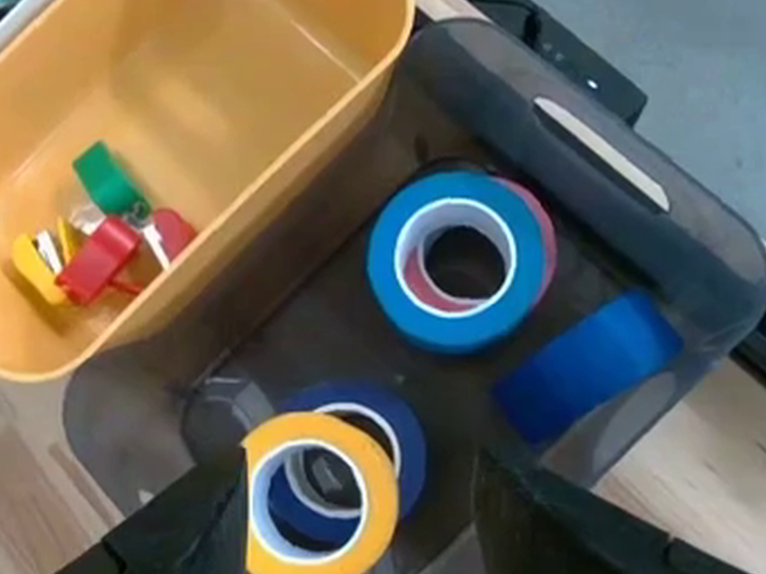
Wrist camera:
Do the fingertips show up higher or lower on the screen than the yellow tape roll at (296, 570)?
Higher
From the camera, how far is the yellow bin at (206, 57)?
Approx. 339 millimeters
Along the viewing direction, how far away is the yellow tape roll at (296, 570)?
Approx. 243 millimeters
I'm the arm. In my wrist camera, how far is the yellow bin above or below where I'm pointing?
63 millimeters up
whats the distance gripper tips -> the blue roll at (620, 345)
Approx. 151 millimeters
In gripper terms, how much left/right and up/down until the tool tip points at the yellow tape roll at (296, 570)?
12 millimeters left, 100 millimeters down
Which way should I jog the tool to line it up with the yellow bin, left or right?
Left
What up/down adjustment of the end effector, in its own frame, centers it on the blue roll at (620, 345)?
24 millimeters down
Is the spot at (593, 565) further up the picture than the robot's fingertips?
No
